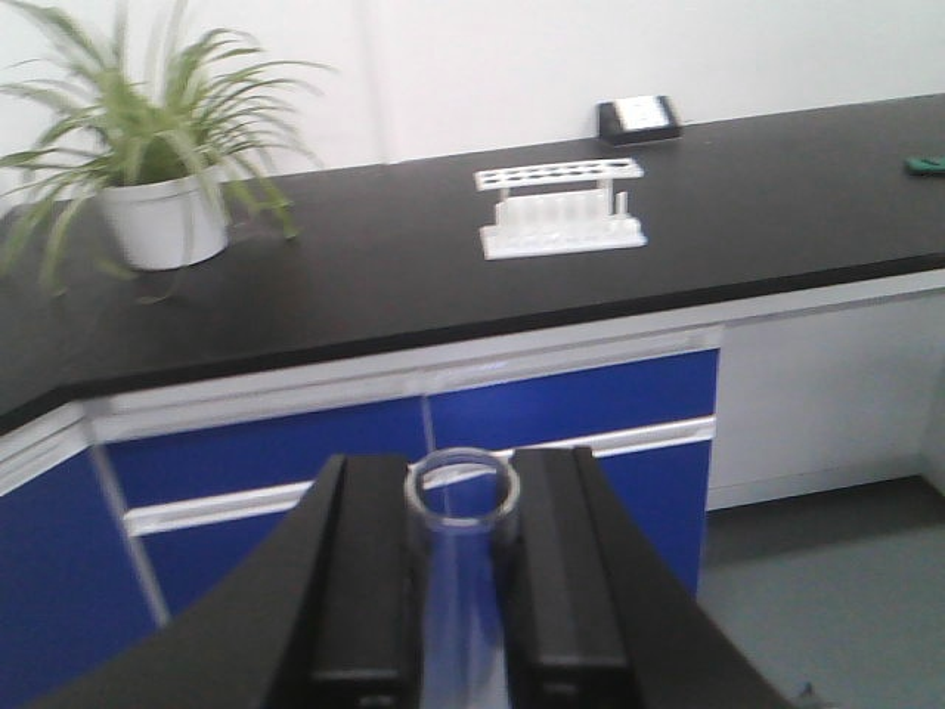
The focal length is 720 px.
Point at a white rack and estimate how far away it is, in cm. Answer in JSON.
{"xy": [582, 220], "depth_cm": 100.5}
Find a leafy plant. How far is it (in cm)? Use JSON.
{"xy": [208, 107], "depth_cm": 103.0}
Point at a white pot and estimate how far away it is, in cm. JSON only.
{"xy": [166, 225], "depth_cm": 99.7}
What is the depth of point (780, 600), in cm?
137.0
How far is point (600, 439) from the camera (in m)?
0.966
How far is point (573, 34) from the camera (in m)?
1.413
